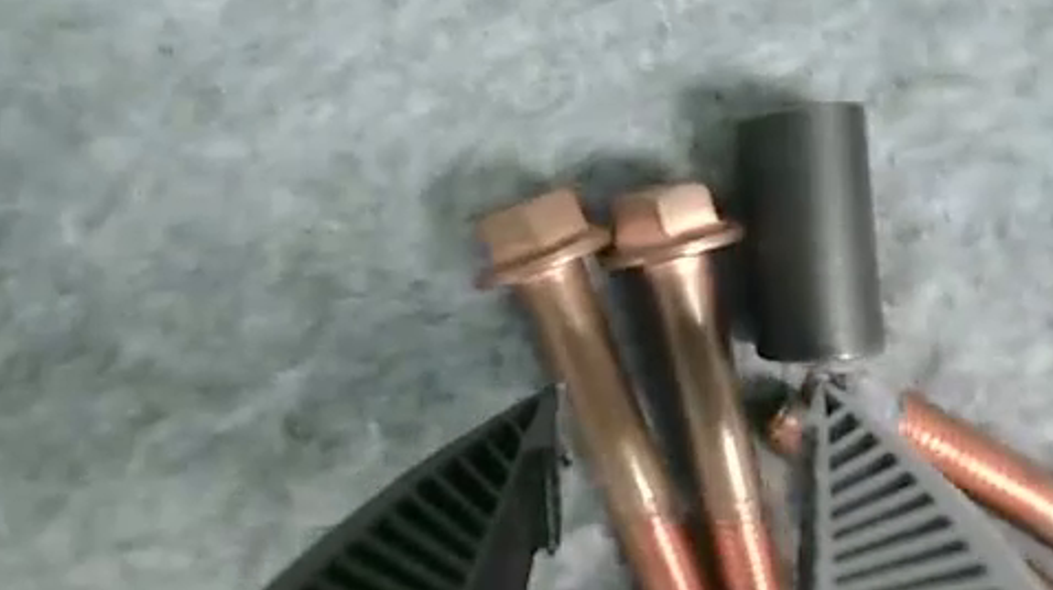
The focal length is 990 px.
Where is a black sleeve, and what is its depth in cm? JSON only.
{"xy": [805, 234], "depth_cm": 12.9}
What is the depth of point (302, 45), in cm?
14.2
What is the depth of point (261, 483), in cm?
14.3
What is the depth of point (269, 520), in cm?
14.3
